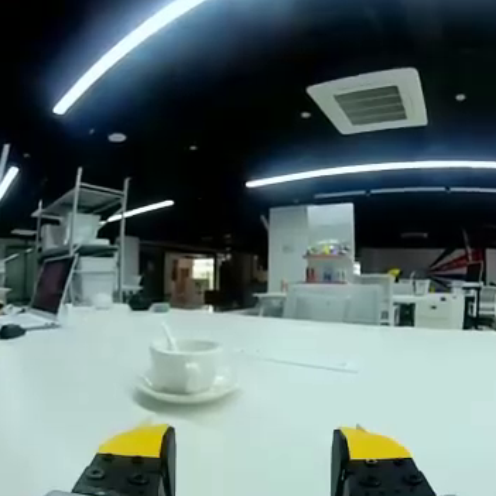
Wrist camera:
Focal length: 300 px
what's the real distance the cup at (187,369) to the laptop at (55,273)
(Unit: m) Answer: 0.927 m
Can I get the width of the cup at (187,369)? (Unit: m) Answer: 0.091 m
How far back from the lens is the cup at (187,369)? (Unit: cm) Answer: 35.8 cm
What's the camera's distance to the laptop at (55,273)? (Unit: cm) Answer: 97.1 cm
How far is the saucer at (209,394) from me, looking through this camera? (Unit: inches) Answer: 14.5 in
